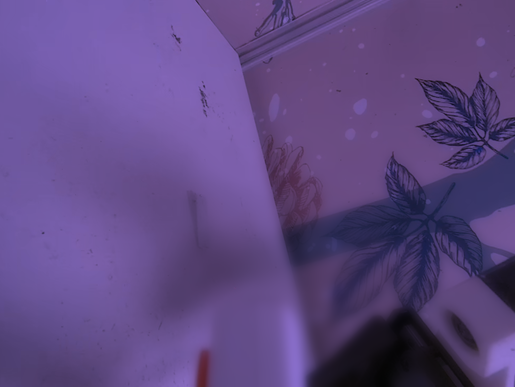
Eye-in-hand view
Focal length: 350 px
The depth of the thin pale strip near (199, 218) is 42.4 cm.
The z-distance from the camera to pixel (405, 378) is 22.9 cm.
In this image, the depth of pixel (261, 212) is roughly 67.8 cm.
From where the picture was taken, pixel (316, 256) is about 81.6 cm away.
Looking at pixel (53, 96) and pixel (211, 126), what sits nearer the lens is pixel (53, 96).
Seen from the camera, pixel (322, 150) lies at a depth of 83.5 cm.
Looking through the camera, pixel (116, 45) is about 36.2 cm away.
